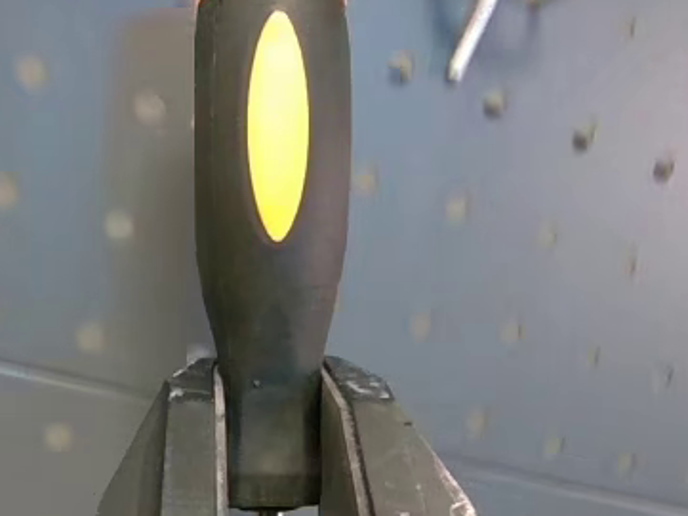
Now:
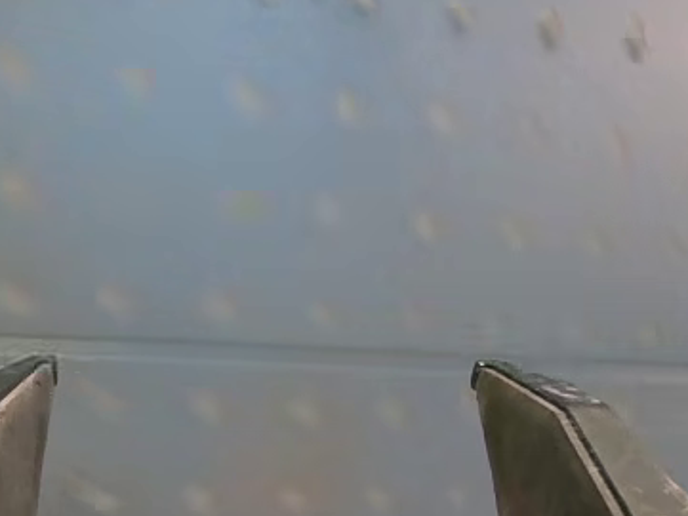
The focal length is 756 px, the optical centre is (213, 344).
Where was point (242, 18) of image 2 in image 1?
[380, 99]
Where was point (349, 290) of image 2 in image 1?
[427, 384]
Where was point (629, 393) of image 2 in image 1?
out of view
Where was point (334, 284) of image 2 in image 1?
[414, 376]
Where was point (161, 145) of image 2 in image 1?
hidden
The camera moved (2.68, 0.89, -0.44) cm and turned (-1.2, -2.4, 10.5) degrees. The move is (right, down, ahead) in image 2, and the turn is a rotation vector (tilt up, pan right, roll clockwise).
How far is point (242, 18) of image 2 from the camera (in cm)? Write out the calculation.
Match in image 1: (380, 99)
Lens distortion: small
Without the rotation = (380, 99) rotated by (1.2, 2.4, -10.5) degrees = (365, 49)
Parallax in x = 365 - 242 = 123 px
Pixels from centre = 365 - 213 = 152 px
Depth = (focal length · move right - pixels from centre · move ahead) / parallax = (756 · 2.68 - 152 · (-0.44)) / 123 = (2026.08 - (-66.88)) / 123 = 2092.96 / 123 = 17.0 cm
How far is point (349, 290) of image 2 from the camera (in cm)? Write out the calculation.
Match in image 1: (427, 384)
Lens distortion: small
Without the rotation = (427, 384) rotated by (1.2, 2.4, -10.5) degrees = (464, 326)
Parallax in x = 464 - 349 = 115 px
Pixels from centre = 464 - 213 = 251 px
Depth = (focal length · move right - pixels from centre · move ahead) / parallax = (756 · 2.68 - 251 · (-0.44)) / 115 = (2026.08 - (-110.44)) / 115 = 2136.52 / 115 = 18.6 cm
